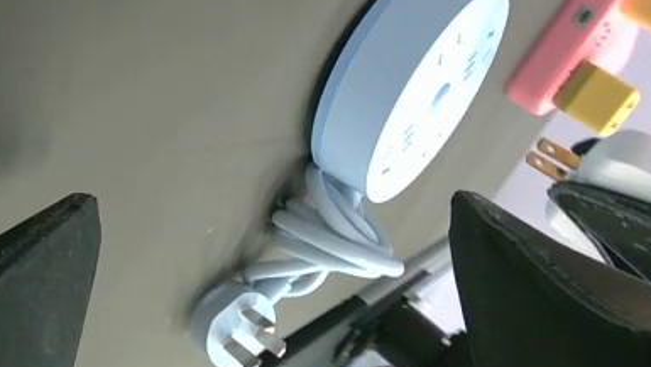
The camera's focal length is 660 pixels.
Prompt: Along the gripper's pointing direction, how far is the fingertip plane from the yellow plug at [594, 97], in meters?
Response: Approximately 0.252 m.

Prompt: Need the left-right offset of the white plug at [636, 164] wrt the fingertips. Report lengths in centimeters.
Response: Right by 12.5 cm.

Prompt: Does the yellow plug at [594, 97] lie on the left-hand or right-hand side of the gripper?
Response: Right.

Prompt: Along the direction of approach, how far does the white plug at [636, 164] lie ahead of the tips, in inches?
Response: Approximately 2.1 in.

